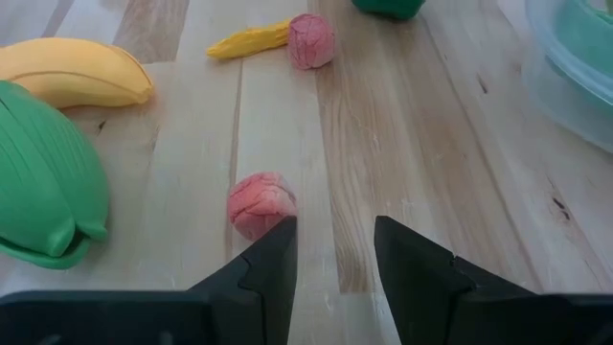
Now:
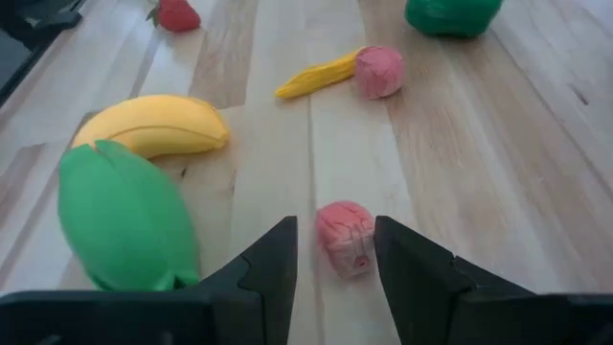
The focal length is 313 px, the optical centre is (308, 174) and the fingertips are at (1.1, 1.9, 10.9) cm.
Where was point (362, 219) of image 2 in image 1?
[280, 188]
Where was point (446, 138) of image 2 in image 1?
[366, 112]
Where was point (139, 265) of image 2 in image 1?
[36, 214]
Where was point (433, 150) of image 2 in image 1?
[353, 123]
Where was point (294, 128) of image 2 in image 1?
[223, 91]
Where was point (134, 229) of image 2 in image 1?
[32, 177]
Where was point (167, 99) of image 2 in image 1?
[84, 44]
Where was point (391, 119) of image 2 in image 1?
[318, 90]
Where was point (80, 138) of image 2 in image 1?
out of view
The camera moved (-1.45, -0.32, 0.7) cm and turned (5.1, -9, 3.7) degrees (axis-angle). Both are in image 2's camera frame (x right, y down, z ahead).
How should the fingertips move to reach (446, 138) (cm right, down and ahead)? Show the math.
Match in image 1: (366, 112)
Lens distortion: small
With the camera's turn undone = (366, 112) rotated by (-5.1, 9, -3.7) degrees = (414, 133)
Disparity in x = 414 - 446 = -32 px
Pixels from centre = 414 - 308 = 106 px
Depth = (focal length × move right - pixels from centre × move ahead) / disparity = (313 × (-1.45) - 106 × 0.7) / (-32) = (-453.85 - 74.2) / (-32) = -528.05 / (-32) = 16.5 cm
Right of the camera = (x - centre x) × depth / focal length = (446 - 308) × 16.5 / 313 = 7.3 cm
Down from the camera = (y - centre y) × depth / focal length = (138 - 174) × 16.5 / 313 = -1.9 cm
From the fingertips = (right, down, depth) - fingertips = (7.3, -1.9, 16.5) - (1.1, 1.9, 10.9) = (6.2, -3.8, 5.6) cm
Is that point where the fingertips would close? no
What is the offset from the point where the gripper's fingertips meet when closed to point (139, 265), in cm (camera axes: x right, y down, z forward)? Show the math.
Match in image 1: (36, 214)
Lens distortion: small
With the camera's turn undone = (36, 214) rotated by (-5.1, 9, -3.7) degrees = (112, 251)
Disparity in x = 112 - 139 = -27 px
Pixels from centre = 112 - 308 = -196 px
Depth = (focal length × move right - pixels from centre × move ahead) / disparity = (313 × (-1.45) - (-196) × 0.7) / (-27) = (-453.85 - (-137.2)) / (-27) = -316.65 / (-27) = 11.7 cm
Right of the camera = (x - centre x) × depth / focal length = (139 - 308) × 11.7 / 313 = -6.3 cm
Down from the camera = (y - centre y) × depth / focal length = (265 - 174) × 11.7 / 313 = 3.4 cm
From the fingertips = (right, down, depth) - fingertips = (-6.3, 3.4, 11.7) - (1.1, 1.9, 10.9) = (-7.4, 1.5, 0.8) cm
Is that point where the fingertips would close? no
